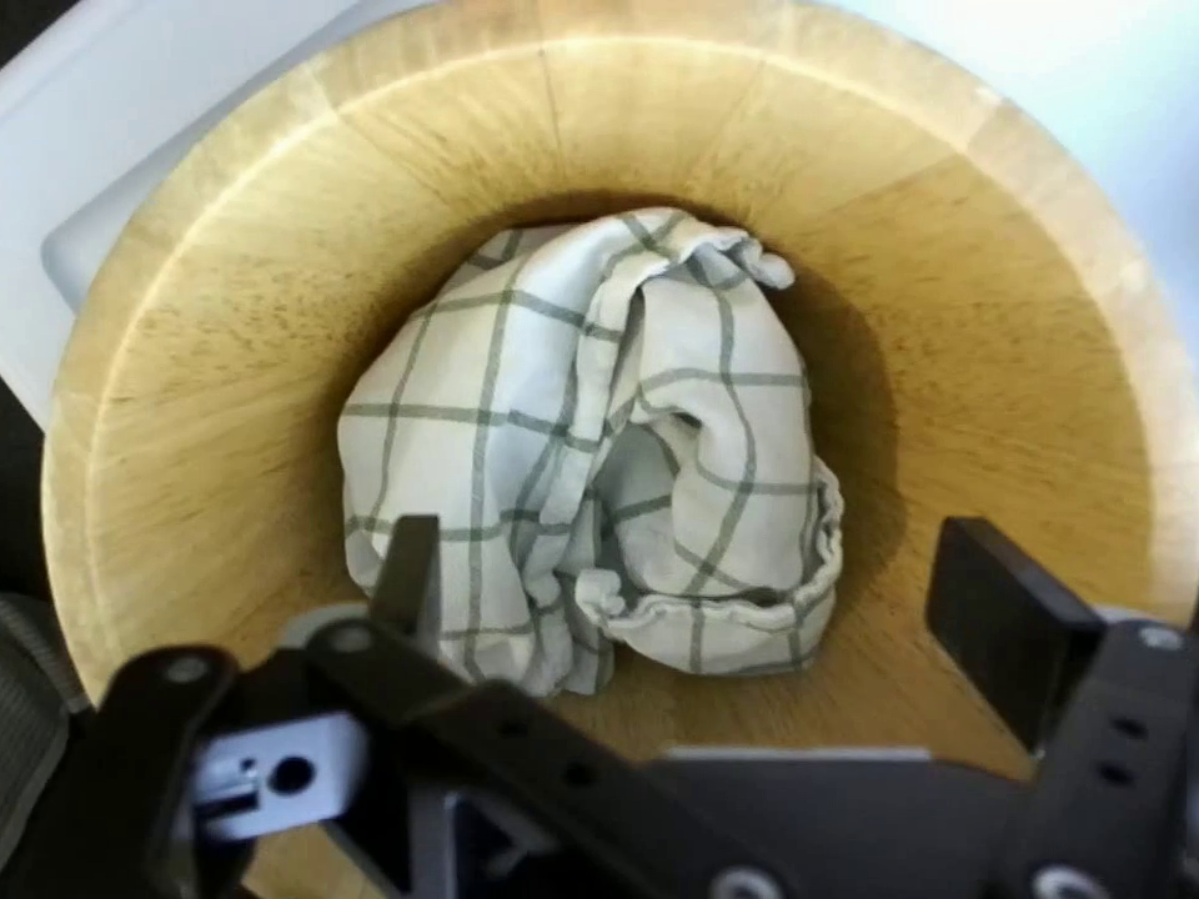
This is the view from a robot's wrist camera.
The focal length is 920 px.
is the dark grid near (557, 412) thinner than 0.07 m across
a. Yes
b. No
b
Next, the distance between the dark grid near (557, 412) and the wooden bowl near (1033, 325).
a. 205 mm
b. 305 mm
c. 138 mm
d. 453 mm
c
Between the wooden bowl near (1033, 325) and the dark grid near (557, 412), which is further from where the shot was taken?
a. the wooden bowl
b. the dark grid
b
